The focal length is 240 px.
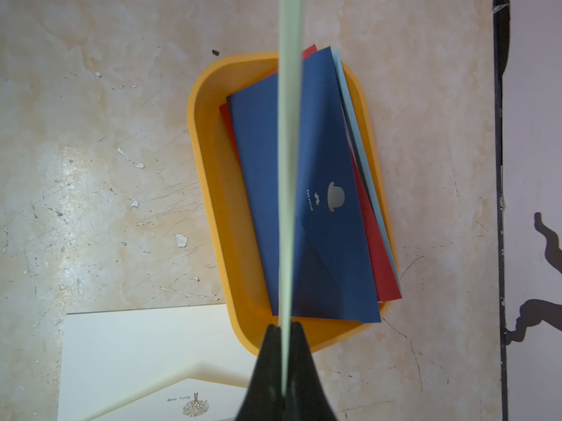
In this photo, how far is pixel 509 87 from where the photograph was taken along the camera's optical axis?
1.208 feet

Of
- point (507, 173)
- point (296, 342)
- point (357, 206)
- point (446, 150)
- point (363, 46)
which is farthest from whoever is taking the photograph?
point (507, 173)

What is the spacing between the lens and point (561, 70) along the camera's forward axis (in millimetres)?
318

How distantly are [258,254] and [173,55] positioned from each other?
0.702 ft

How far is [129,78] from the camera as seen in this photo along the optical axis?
0.231 meters

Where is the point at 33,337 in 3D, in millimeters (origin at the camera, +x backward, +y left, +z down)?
(-213, 219, 105)

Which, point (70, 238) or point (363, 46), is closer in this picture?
point (70, 238)

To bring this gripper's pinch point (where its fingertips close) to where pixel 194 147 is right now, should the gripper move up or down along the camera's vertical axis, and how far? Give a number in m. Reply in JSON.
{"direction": "up", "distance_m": 0.094}

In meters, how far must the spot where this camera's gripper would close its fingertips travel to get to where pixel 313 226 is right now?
0.123

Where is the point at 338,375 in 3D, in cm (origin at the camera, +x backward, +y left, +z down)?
(-28.9, -6.9, 18.4)

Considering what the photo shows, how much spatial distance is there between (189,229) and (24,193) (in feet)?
0.467

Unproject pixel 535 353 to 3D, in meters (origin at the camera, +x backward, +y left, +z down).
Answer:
(-0.355, -0.375, 0.197)

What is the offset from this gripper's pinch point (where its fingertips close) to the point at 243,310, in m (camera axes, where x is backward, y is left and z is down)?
(-0.117, 0.035, 0.035)

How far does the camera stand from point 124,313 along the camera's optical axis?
23.1cm

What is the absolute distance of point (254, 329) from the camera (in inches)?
8.42

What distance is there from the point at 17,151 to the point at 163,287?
0.172m

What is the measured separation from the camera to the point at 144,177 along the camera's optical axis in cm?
23.5

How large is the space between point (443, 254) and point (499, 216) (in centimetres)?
13.5

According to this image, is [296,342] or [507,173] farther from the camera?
[507,173]

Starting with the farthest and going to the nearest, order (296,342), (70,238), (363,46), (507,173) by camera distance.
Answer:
(507,173) → (363,46) → (70,238) → (296,342)

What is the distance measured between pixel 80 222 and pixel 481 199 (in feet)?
1.638

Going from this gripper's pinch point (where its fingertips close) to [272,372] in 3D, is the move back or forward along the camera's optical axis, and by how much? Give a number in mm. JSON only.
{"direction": "back", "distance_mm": 26}

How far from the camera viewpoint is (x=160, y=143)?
0.783 feet

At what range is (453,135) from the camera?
0.332m

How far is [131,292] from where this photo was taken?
0.763ft

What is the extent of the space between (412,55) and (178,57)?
30.0 cm

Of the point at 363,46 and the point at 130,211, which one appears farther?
the point at 363,46
